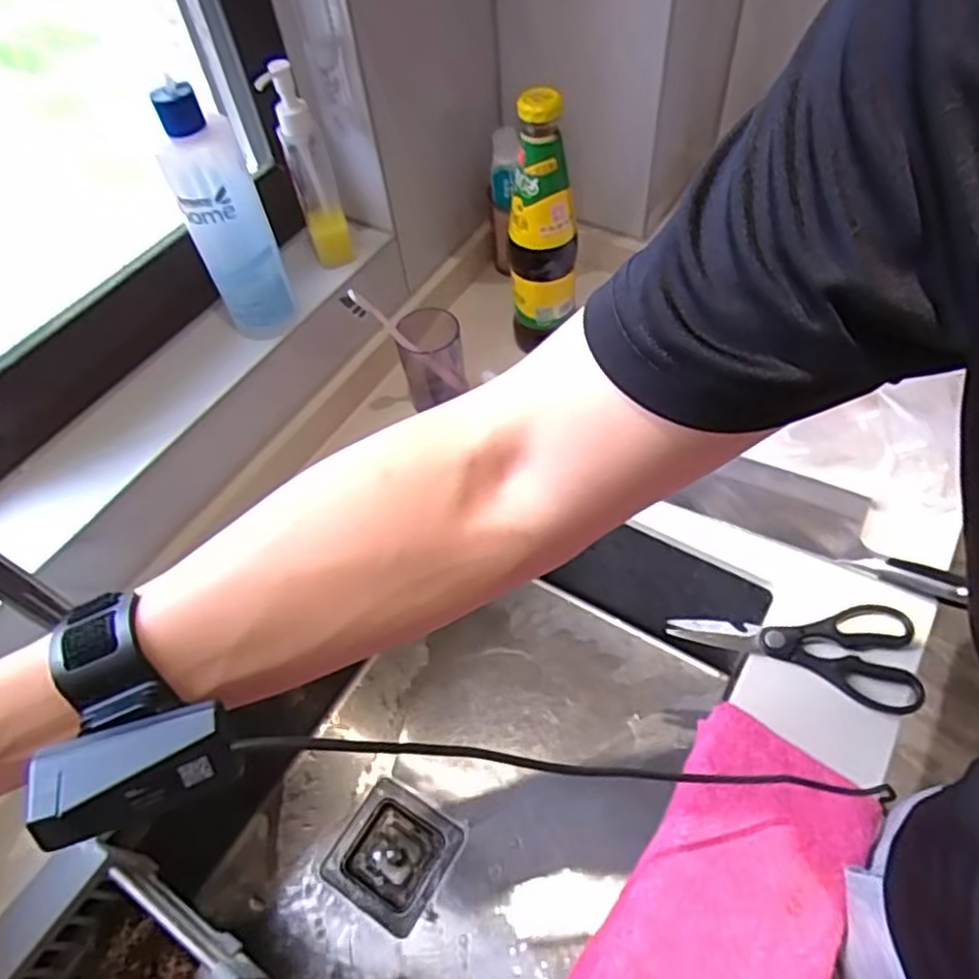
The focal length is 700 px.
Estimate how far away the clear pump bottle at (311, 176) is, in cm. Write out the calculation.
Edge pixels: (270, 61), (344, 265)
Actual size across the view: about 20.1 cm
Size in pixels = sqrt((344 - 270)^2 + (265 - 61)^2) = 217 px
Distance = focal length * actual size / size in pixels = 700 * 20.1 / 217 = 64.8 cm
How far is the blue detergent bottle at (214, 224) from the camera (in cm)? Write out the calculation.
Edge pixels: (167, 78), (275, 336)
Actual size across the view: about 23.8 cm
Size in pixels = sqrt((275 - 167)^2 + (336 - 78)^2) = 280 px
Distance = focal length * actual size / size in pixels = 700 * 23.8 / 280 = 59.5 cm
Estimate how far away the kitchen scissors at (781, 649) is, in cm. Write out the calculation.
Edge pixels: (671, 620), (919, 710)
Actual size across the view: about 22.0 cm
Size in pixels = sqrt((919 - 671)^2 + (710 - 620)^2) = 264 px
Distance = focal length * actual size / size in pixels = 700 * 22.0 / 264 = 58.3 cm
